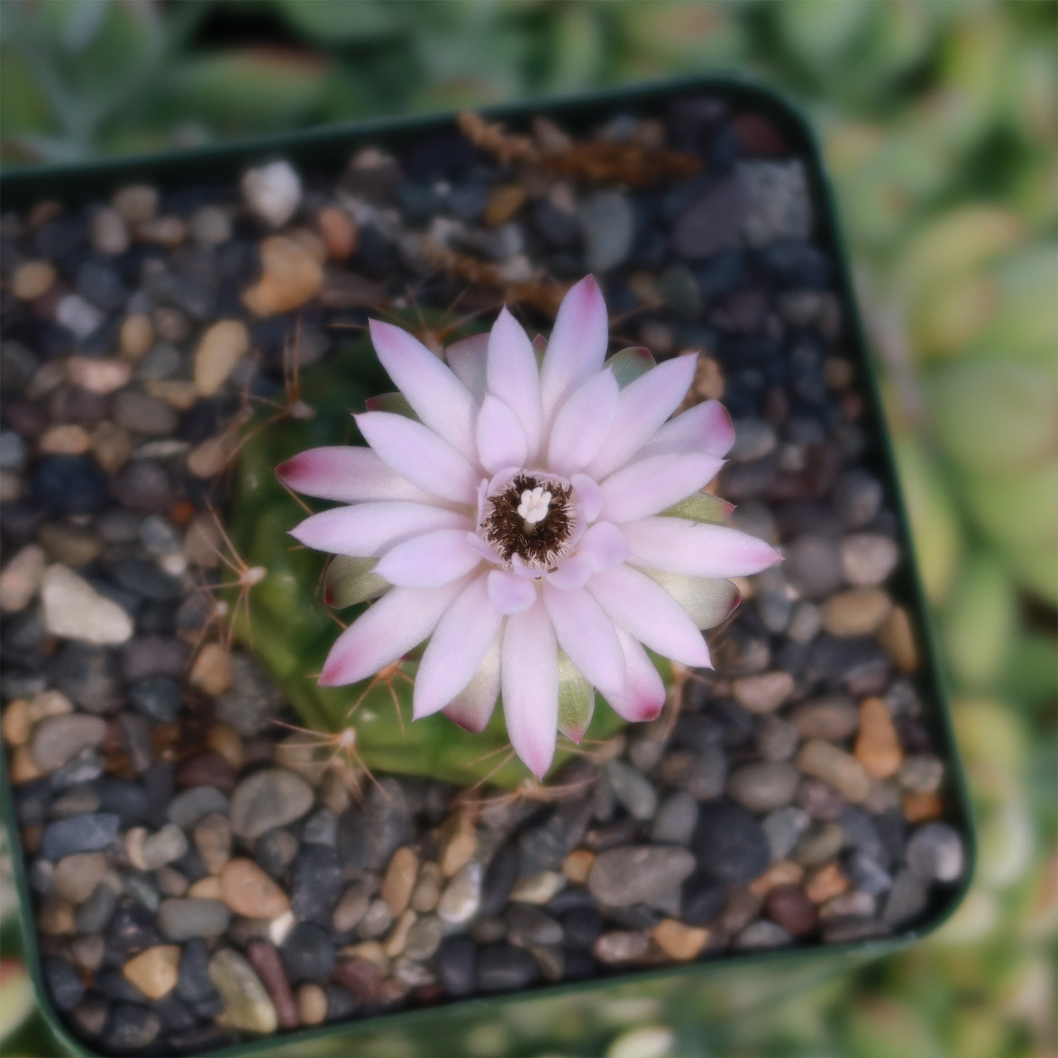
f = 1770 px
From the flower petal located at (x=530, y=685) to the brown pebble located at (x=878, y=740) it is 6.0 cm.
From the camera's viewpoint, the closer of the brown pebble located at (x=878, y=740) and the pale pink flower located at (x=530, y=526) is the pale pink flower.
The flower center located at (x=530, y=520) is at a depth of 14.2 cm.
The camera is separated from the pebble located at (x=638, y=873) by 18.1 cm.
